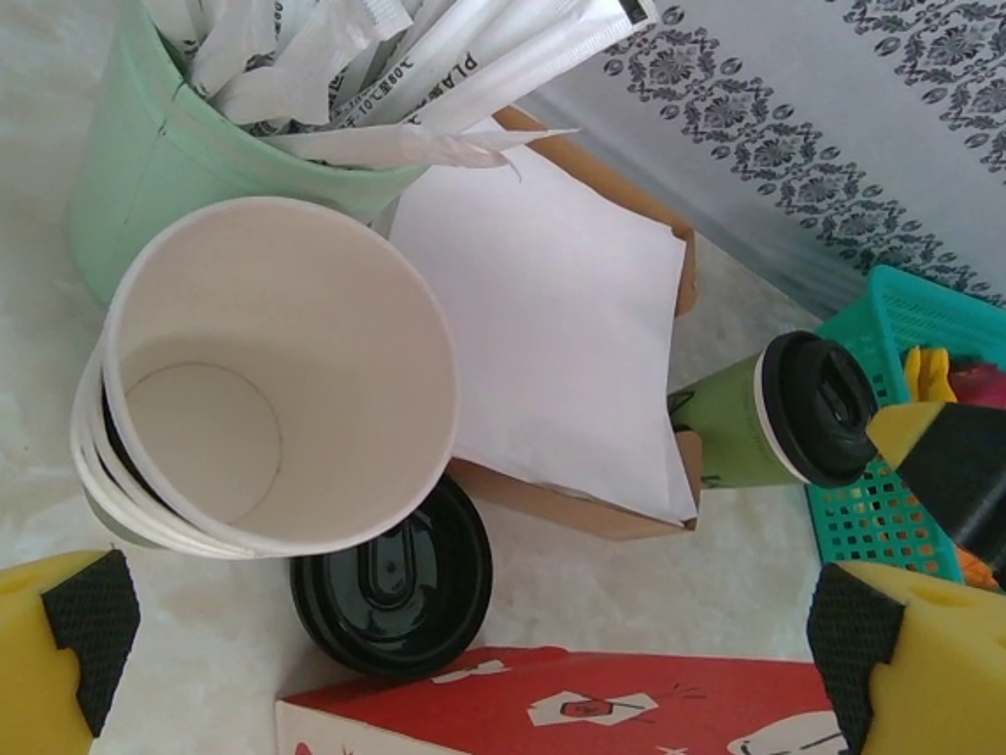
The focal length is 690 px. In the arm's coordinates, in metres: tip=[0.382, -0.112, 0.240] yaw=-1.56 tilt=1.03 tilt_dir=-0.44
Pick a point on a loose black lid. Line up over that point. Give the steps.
Loose black lid: pixel (401, 587)
Where the gripper would land: (124, 627)
Gap right in the image: about 0.106 m
Gap up in the image: about 0.020 m
Image right, in the arm's axes = (cos(yaw), sin(yaw)) = (cos(-1.56), sin(-1.56)) = (0.011, -1.000)
Image up, in the arm's axes = (-sin(yaw), cos(yaw)) = (1.000, 0.011)
Move = gap right * image right + gap up * image up = 0.106 * (0.011, -1.000) + 0.020 * (1.000, 0.011) = (0.021, -0.106) m
New position = tip + move = (0.382, -0.112) + (0.021, -0.106) = (0.403, -0.218) m
Length of the move = sqrt(0.021^2 + (-0.106)^2) = 0.108 m
Lined up to begin with (within 0.02 m)? 0.108 >= 0.02, so no
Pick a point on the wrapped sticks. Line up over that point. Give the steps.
Wrapped sticks: pixel (376, 18)
Where the gripper would land: (124, 627)
Gap right in the image: about -0.018 m, ignoring height (the point only appears right of the landing spot because of the viewpoint)
Gap up in the image: about 0.106 m
Image right, in the arm's axes = (cos(yaw), sin(yaw)) = (cos(-1.56), sin(-1.56)) = (0.011, -1.000)
Image up, in the arm's axes = (-sin(yaw), cos(yaw)) = (1.000, 0.011)
Move = gap right * image right + gap up * image up = -0.018 * (0.011, -1.000) + 0.106 * (1.000, 0.011) = (0.106, 0.019) m
New position = tip + move = (0.382, -0.112) + (0.106, 0.019) = (0.488, -0.093) m
Length of the move = sqrt(0.106^2 + 0.019^2) = 0.108 m
Lined up to begin with (within 0.02 m)? 0.108 >= 0.02, so no
